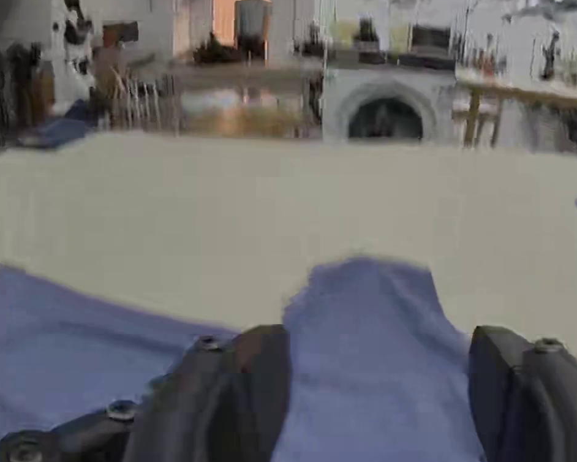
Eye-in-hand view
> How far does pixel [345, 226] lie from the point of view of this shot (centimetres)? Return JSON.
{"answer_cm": 56.4}
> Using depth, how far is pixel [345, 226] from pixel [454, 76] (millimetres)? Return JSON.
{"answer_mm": 1137}
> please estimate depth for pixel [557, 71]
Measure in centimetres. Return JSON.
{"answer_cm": 451.2}
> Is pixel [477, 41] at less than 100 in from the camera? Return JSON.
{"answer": false}
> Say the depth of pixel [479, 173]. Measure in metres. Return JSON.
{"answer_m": 0.770}
